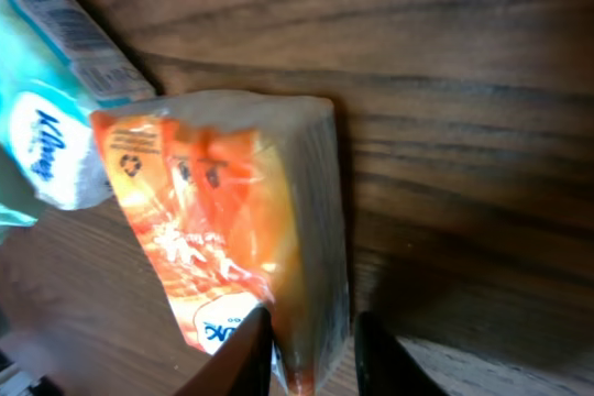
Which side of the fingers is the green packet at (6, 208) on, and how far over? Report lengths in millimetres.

125 millimetres to the left.

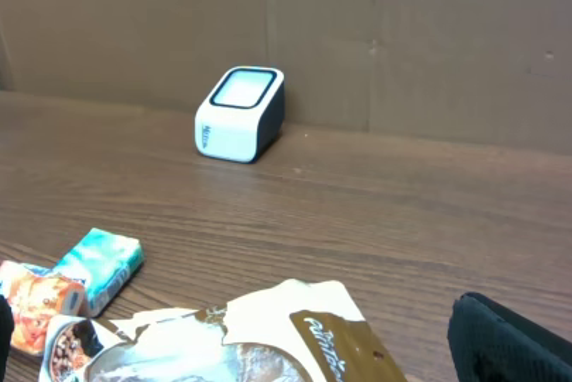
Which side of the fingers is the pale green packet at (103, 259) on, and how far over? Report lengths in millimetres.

108 millimetres to the left.

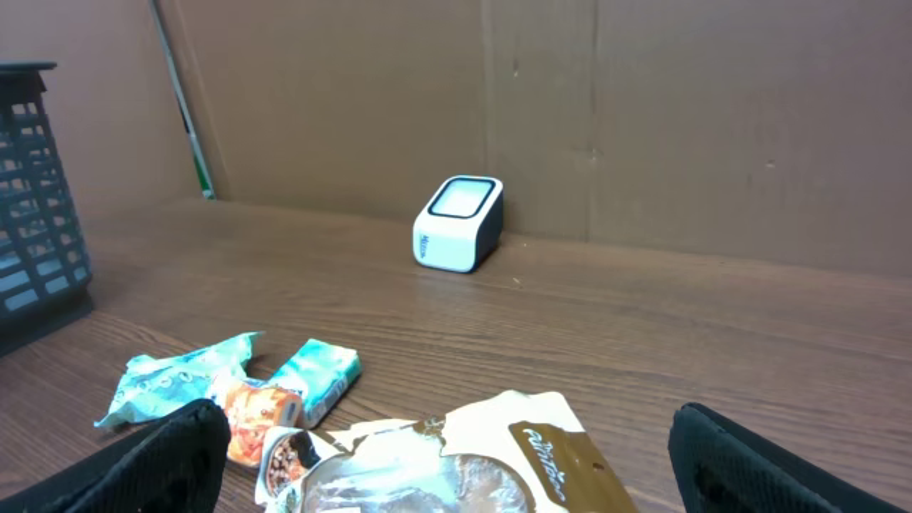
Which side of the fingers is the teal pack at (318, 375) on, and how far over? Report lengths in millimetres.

109 millimetres to the left.

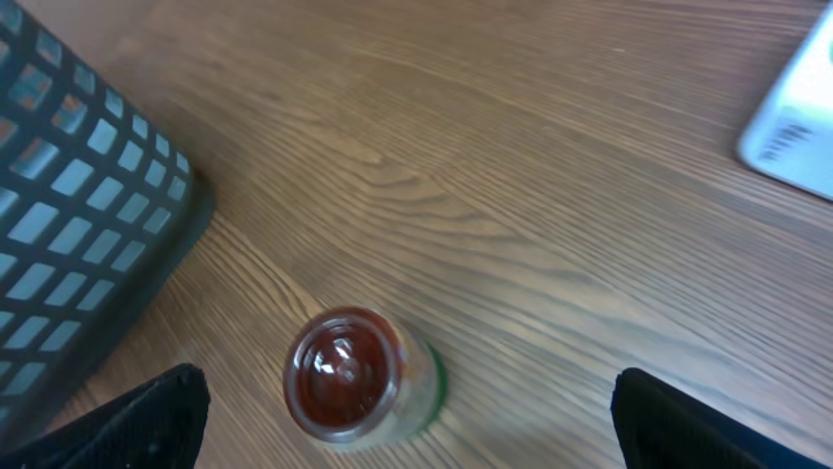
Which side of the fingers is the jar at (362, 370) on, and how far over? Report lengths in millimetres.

23 millimetres to the left.

